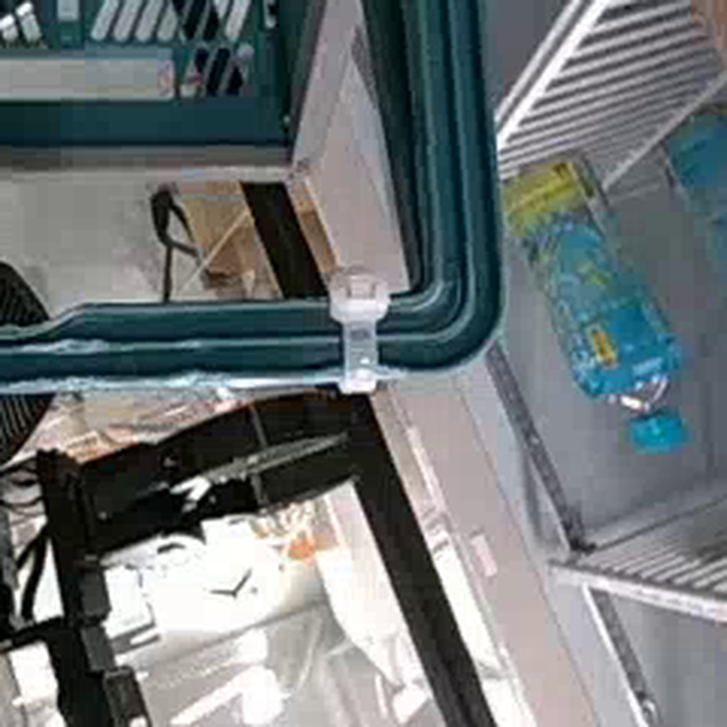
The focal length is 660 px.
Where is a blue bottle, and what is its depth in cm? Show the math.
Position in the image: (616, 337)
Edges: (531, 171), (670, 450)
Size in pixels = √((670 - 531)² + (450 - 171)²) = 312 px
Physical size ≈ 20.4 cm
Distance = focal length × physical size / size in pixels = 660 × 20.4 / 312 = 43.2 cm
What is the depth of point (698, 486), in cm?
56.2
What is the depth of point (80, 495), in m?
0.352
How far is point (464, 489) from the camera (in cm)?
55.1
